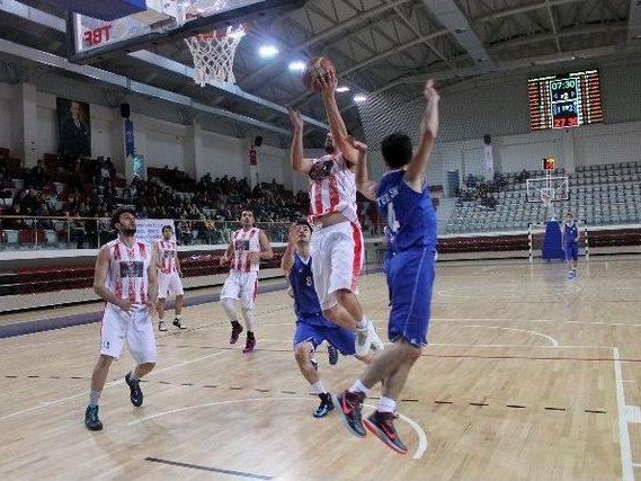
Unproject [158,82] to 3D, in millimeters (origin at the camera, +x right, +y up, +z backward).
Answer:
(-6994, 6799, -25511)

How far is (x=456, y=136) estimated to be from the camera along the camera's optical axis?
33772mm

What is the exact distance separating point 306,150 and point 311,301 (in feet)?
102

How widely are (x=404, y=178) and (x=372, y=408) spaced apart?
228 centimetres

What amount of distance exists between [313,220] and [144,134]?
23.2m

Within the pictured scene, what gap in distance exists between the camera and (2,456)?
4169 mm

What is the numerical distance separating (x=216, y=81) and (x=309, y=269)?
748cm

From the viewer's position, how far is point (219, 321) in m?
11.9

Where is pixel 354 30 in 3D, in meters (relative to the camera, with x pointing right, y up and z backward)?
(1.40, 8.71, -24.61)

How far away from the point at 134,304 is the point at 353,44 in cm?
2333

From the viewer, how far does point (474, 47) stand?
2630 centimetres

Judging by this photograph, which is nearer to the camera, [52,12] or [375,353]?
[375,353]

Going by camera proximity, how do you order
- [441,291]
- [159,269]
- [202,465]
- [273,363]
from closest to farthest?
1. [202,465]
2. [273,363]
3. [159,269]
4. [441,291]

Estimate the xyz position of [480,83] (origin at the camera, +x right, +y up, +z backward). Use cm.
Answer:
(887, 868, -3287)

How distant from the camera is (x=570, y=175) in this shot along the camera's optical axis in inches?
1233

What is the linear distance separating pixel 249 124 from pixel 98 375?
83.5 ft

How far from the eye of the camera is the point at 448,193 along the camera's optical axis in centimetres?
3346

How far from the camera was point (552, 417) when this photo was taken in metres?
4.45

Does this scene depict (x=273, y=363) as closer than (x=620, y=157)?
Yes

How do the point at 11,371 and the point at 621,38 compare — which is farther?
the point at 621,38

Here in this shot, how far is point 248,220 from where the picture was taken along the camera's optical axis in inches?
327

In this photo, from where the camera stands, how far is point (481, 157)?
1319 inches

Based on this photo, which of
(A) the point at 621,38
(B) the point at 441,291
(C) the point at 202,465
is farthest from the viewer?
(A) the point at 621,38
